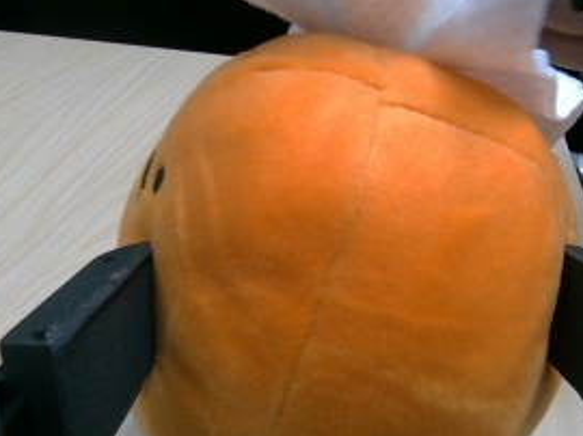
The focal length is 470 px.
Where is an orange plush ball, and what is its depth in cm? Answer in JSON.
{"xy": [346, 266], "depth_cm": 6.8}
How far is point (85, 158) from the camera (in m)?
0.298
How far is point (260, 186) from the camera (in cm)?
6.9
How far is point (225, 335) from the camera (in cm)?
7.3
